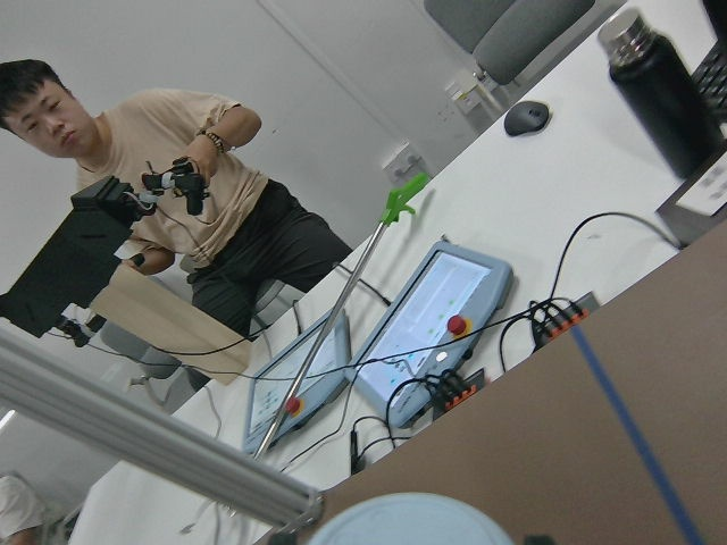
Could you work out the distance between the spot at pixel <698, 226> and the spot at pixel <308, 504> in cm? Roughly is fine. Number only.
54
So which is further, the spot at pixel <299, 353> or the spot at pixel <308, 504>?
spot at pixel <299, 353>
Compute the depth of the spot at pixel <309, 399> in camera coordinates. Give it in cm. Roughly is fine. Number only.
98
